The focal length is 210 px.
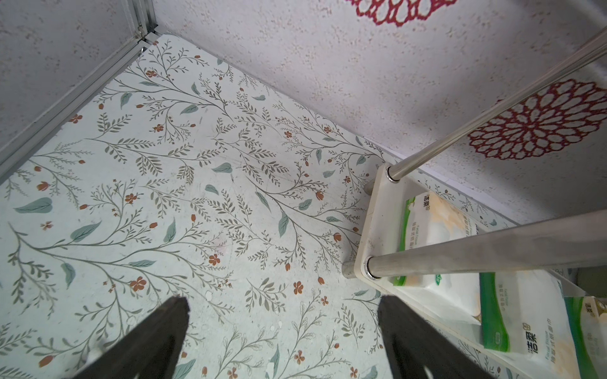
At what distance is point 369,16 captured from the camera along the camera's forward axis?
32.9cm

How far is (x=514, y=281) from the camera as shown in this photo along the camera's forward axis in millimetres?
296

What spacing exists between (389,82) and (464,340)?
0.395 m

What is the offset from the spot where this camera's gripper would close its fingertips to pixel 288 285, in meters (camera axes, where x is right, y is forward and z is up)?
(0.000, 0.212, -0.082)

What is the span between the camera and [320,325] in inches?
11.84

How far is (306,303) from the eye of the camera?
306mm

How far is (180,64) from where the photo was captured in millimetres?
391

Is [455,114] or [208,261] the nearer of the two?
[208,261]

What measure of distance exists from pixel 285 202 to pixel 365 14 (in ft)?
0.995

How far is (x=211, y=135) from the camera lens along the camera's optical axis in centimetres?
35.7

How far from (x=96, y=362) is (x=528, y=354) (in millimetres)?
412

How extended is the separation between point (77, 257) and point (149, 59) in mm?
317

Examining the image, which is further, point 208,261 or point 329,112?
point 329,112

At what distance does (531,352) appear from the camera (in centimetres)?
25.1

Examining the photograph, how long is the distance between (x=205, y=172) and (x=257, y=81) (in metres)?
0.219

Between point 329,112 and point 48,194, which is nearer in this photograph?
point 48,194

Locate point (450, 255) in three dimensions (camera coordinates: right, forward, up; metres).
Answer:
(0.145, 0.190, -0.057)

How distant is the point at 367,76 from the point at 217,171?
0.317 metres

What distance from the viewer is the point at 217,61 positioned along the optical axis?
1.379 feet

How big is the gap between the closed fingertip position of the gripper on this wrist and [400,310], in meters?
0.045

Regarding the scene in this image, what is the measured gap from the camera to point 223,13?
0.386m

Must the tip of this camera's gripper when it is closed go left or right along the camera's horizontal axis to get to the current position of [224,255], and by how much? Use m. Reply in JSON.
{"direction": "left", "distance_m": 0.090}

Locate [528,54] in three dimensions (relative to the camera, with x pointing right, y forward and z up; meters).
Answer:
(0.344, 0.303, 0.179)

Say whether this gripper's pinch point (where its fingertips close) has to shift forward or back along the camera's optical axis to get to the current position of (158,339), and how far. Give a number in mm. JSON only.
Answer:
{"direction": "back", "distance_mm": 22}

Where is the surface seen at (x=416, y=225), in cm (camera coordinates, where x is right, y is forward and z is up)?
(17.6, 29.2, -4.9)
